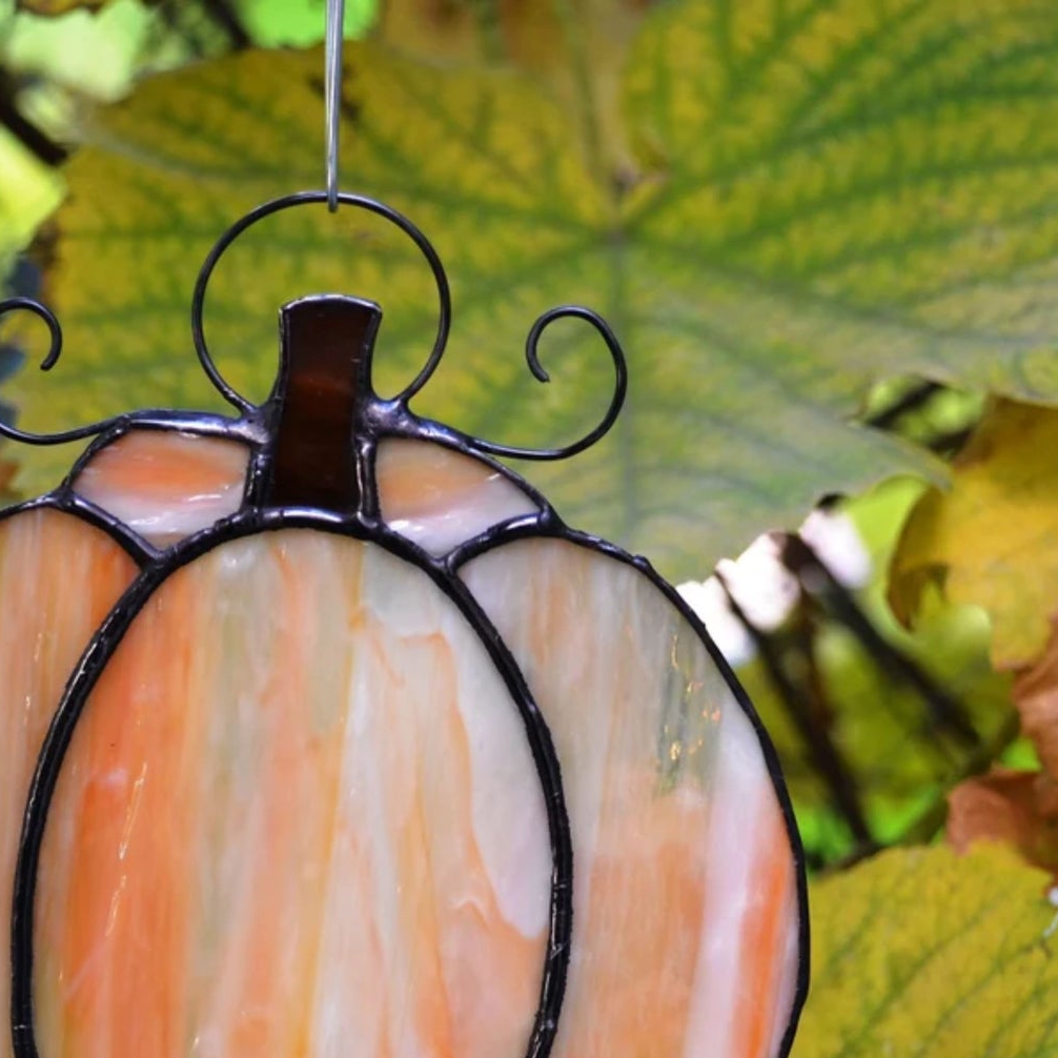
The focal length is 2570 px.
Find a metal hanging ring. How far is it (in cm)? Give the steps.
Pixel: (318, 200)
Endpoints: (196, 293), (445, 272)
Apparent span = sqrt((445 - 196)**2 + (293 - 272)**2) = 250 px
Actual span ~ 3.2 cm
Depth = focal length * actual span / apparent span = 2570 * 3.2 / 250 = 32.9 cm
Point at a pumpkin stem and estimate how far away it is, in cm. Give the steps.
Pixel: (320, 402)
Endpoints: (309, 505), (332, 296)
Apparent span = sqrt((332 - 309)**2 + (505 - 296)**2) = 210 px
Actual span ~ 2.7 cm
Depth = focal length * actual span / apparent span = 2570 * 2.7 / 210 = 33.0 cm
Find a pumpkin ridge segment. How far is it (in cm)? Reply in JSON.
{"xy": [38, 915], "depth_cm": 33.0}
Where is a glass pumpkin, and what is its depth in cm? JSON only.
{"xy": [289, 880], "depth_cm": 32.6}
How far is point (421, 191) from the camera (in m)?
0.422
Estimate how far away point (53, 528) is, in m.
0.329
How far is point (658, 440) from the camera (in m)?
0.396
